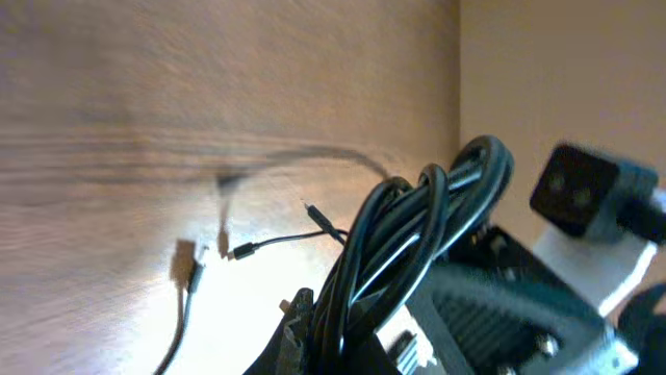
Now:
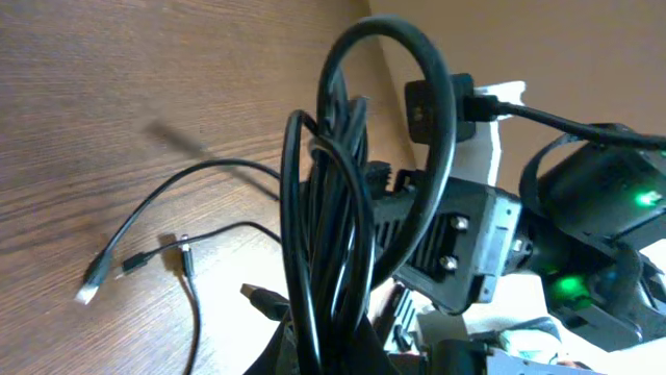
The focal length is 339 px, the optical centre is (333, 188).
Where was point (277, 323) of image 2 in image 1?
hidden
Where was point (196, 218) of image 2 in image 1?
[250, 202]
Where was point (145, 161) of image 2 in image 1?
[224, 133]
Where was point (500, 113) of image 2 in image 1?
moved
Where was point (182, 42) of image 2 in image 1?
[291, 32]
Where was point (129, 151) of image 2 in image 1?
[214, 119]
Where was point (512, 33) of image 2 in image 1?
[602, 116]
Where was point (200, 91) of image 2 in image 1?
[291, 82]
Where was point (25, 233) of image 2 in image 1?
[104, 167]
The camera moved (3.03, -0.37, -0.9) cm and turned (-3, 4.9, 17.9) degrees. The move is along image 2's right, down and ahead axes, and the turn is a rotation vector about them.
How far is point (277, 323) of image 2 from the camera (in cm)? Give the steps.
Match in image 1: hidden, so can't triangulate
Estimated depth ≈ 36.5 cm
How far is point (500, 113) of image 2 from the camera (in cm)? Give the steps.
Match in image 1: it moved, so can't triangulate
Estimated depth ≈ 20.1 cm
